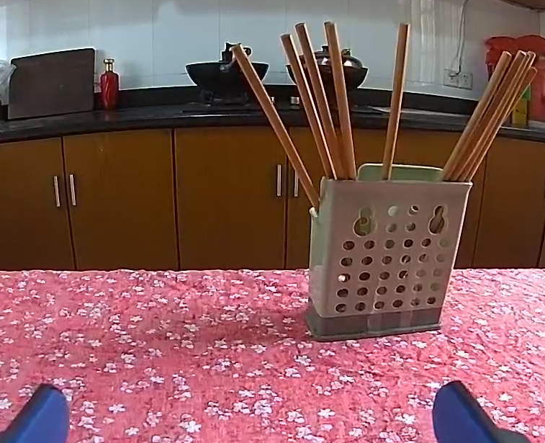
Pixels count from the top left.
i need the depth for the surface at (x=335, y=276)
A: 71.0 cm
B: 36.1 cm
B

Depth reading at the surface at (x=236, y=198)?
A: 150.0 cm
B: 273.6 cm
A

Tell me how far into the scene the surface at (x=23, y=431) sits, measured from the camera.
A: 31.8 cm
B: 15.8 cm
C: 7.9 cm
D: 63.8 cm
C

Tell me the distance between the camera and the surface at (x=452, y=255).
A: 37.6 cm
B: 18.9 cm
A

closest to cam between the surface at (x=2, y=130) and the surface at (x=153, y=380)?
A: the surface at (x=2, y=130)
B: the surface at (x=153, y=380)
B

